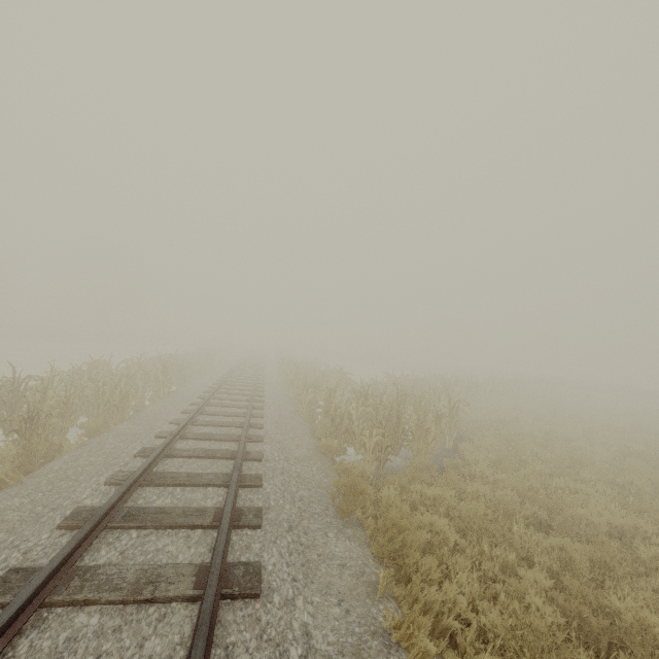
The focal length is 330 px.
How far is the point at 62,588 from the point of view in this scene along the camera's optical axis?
3127 millimetres

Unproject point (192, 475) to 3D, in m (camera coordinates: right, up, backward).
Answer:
(-2.43, -2.58, -5.84)

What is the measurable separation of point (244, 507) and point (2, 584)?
260 cm

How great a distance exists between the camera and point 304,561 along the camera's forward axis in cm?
417

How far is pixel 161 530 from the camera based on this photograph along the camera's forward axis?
168 inches

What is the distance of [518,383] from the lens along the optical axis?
90.6ft

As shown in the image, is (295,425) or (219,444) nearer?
(219,444)

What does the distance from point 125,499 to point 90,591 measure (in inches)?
69.4

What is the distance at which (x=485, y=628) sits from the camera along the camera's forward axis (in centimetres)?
372

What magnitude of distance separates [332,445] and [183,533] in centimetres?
500

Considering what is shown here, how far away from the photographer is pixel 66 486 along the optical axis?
540 cm

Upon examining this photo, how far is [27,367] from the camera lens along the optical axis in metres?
22.9

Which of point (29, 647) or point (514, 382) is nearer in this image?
point (29, 647)

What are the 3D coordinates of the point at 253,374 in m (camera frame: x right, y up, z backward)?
(-4.92, -2.91, -21.42)

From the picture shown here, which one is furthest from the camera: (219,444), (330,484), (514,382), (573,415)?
(514,382)

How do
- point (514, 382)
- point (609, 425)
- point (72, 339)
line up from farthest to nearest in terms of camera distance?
1. point (72, 339)
2. point (514, 382)
3. point (609, 425)

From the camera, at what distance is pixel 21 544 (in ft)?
12.4

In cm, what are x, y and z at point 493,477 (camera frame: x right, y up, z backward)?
(399, -359, -801)

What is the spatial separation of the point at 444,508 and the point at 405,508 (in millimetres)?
1702

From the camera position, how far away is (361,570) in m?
4.13

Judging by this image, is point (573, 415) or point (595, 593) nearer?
point (595, 593)
